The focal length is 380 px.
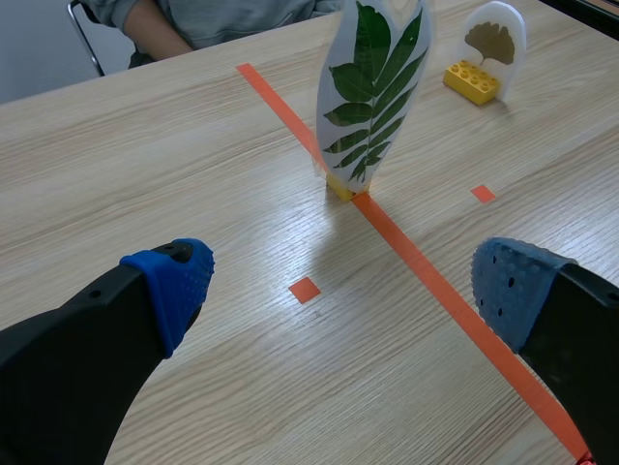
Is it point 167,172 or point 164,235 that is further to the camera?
point 167,172

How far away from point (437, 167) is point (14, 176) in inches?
17.50

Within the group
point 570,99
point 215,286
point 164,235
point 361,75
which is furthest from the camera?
point 570,99

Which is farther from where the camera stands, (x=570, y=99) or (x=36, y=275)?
(x=570, y=99)

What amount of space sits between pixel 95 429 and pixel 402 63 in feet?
0.85

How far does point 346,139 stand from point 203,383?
8.46 inches

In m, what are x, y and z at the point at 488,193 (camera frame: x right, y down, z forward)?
(0.184, -0.048, 0.397)

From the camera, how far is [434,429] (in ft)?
0.88

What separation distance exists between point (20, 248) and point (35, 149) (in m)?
0.13

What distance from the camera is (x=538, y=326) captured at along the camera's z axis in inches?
3.63

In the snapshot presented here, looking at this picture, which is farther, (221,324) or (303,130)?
(303,130)

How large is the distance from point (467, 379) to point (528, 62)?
1.574ft

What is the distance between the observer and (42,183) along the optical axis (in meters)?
0.38

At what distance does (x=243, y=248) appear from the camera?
347 mm

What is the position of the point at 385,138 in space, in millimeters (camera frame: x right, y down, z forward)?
(61, -85, 320)

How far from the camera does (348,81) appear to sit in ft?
0.84

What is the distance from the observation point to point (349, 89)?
0.26 metres

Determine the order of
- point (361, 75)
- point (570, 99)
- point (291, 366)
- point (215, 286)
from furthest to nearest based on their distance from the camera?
point (570, 99) → point (215, 286) → point (291, 366) → point (361, 75)

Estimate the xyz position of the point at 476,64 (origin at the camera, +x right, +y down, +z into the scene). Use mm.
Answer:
(211, -226, 488)

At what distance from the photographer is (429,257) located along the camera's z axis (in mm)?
349

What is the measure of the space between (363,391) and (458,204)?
0.21 metres

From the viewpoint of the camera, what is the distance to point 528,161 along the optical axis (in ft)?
1.40

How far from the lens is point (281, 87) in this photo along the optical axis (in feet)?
1.58
